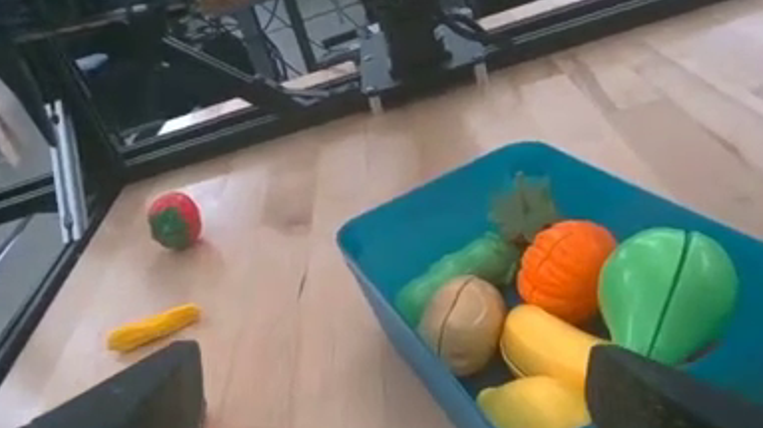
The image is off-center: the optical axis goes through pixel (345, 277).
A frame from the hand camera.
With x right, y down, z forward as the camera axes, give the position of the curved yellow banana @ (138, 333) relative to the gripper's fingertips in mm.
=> (-151, 24, 339)
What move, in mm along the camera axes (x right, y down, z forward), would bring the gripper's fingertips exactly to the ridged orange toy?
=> (94, -25, 197)
